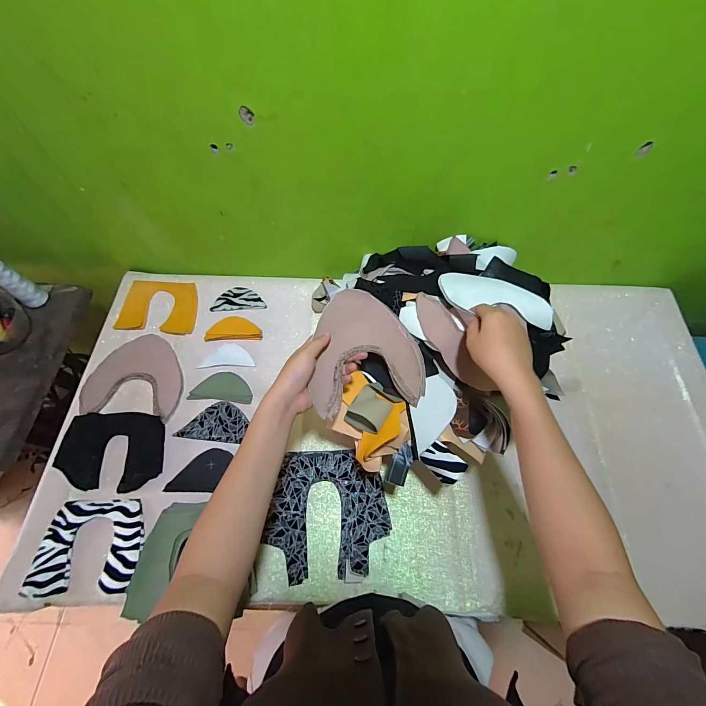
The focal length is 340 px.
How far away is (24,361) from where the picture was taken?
661 millimetres

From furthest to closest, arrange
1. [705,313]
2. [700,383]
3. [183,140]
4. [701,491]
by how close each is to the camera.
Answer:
[705,313] > [700,383] > [701,491] > [183,140]

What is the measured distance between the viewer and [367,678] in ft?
0.795

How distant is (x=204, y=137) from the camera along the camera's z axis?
0.486 m

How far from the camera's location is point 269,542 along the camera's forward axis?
1.720 ft

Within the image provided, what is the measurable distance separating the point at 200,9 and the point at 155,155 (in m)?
0.220

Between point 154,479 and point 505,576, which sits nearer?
point 505,576

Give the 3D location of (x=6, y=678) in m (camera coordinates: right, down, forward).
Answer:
(-1.014, 0.954, 0.987)

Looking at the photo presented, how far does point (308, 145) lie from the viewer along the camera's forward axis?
0.495m

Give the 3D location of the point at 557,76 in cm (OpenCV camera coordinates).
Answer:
(24.5, -33.1, 40.4)

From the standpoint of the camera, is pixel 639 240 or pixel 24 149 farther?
pixel 639 240

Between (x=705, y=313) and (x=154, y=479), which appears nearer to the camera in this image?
(x=154, y=479)

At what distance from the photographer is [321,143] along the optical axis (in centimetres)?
49.4

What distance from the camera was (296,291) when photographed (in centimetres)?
72.4

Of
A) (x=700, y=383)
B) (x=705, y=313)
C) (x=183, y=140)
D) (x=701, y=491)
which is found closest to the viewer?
(x=183, y=140)

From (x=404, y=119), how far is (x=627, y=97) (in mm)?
279

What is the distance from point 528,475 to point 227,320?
0.592 metres

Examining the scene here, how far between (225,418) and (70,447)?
0.822 feet

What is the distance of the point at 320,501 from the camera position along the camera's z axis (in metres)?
0.557

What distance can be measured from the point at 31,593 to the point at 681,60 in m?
1.092

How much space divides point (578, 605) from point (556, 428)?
0.152 meters

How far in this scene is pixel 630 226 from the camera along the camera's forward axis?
607mm

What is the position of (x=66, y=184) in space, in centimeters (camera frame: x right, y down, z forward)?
(-47.9, -28.2, 56.3)
